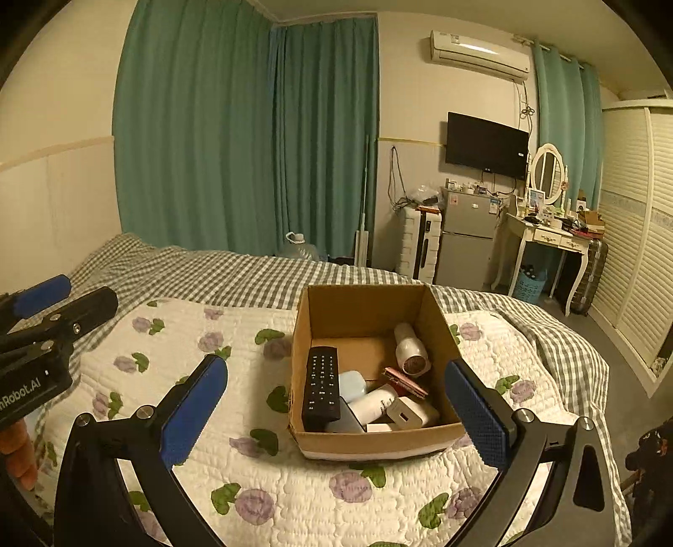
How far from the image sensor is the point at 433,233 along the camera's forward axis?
5.366ft

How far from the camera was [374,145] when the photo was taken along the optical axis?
1854 mm

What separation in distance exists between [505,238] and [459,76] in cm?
138.6

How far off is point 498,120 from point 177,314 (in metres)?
2.33

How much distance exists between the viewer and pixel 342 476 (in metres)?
0.22

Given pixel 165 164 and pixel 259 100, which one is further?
pixel 259 100

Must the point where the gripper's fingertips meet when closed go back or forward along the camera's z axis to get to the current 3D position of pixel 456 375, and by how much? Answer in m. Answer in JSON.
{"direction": "back", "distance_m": 0.037}

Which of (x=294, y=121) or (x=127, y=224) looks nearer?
(x=127, y=224)

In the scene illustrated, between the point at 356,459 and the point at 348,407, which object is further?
the point at 348,407

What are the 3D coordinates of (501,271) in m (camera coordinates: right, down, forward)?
(1.376, -0.097, 1.846)

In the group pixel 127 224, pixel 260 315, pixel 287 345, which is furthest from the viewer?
pixel 127 224

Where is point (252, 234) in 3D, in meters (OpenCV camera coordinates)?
(-0.652, -0.374, 1.918)

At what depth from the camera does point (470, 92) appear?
142.8cm

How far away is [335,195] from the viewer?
6.913 feet

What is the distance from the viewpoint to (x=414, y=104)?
1.62 metres

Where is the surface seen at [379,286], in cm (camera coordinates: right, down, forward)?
(6.1, 0.5, 36.1)

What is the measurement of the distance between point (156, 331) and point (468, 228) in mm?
1784

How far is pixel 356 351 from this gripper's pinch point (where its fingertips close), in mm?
267

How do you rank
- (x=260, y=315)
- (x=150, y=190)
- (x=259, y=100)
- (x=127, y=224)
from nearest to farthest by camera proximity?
(x=260, y=315) → (x=127, y=224) → (x=150, y=190) → (x=259, y=100)

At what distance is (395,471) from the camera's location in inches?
8.93

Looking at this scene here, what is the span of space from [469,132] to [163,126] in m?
2.01

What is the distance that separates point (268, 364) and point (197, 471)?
0.649 feet

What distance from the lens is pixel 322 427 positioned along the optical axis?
0.25m

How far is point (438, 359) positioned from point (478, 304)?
0.27 meters

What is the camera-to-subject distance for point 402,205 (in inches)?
74.63

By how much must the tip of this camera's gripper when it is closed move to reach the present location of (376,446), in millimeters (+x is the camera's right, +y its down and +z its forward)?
(37, 118, 78)

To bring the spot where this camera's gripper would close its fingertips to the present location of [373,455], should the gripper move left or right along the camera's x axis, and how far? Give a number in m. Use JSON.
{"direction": "right", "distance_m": 0.037}
